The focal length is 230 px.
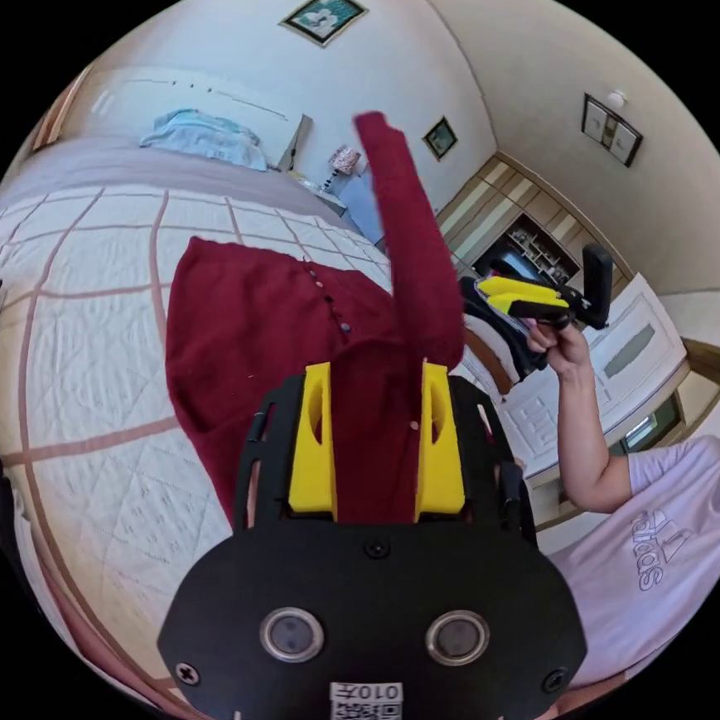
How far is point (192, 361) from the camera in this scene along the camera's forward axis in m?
0.224

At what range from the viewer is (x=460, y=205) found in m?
3.650

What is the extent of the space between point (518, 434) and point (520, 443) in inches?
4.54

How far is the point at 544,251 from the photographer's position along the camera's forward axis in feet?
10.764

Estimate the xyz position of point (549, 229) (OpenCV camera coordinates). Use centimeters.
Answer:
(336.9, -239.1, 295.0)

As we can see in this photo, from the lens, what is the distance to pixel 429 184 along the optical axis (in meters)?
3.044

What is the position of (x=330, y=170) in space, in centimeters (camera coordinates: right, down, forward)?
(-33.1, -202.7, 201.1)

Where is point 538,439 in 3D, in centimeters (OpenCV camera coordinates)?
(198.2, 86.7, 203.5)

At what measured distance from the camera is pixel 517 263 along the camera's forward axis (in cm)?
357.8

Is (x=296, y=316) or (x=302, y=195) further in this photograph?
(x=302, y=195)

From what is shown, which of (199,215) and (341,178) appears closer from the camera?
(199,215)

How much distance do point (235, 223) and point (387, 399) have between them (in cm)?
59.5

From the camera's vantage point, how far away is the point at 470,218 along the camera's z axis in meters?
3.652

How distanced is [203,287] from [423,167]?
3.790 metres

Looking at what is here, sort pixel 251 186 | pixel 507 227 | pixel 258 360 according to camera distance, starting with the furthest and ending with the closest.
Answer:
1. pixel 507 227
2. pixel 251 186
3. pixel 258 360

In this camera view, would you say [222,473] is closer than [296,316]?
Yes

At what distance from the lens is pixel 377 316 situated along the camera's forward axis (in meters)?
0.572

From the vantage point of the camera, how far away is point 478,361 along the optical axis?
0.766 m

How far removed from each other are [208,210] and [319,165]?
7.067 ft

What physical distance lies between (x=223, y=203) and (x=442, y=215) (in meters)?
4.524

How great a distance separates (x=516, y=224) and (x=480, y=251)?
944 millimetres

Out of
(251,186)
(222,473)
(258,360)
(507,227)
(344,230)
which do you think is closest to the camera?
(222,473)

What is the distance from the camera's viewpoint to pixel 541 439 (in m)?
2.014
